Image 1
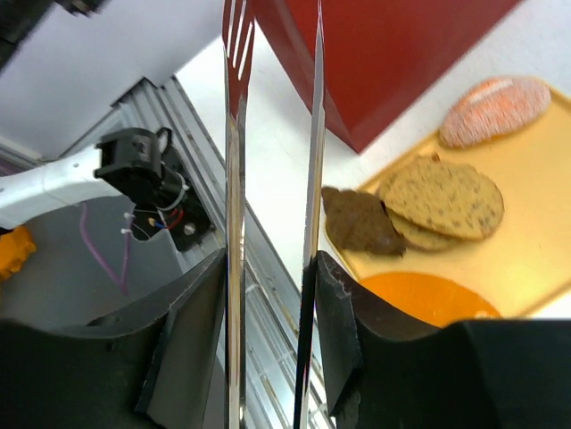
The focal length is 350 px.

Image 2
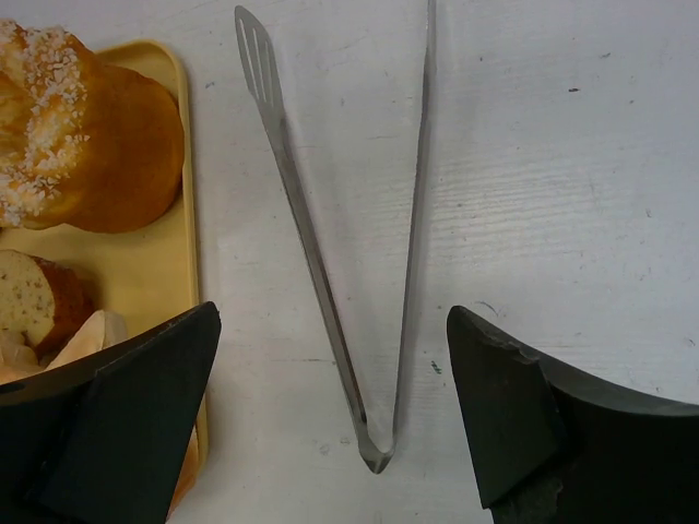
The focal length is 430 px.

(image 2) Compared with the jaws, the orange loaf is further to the left in the image.
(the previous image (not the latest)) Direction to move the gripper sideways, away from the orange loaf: left.
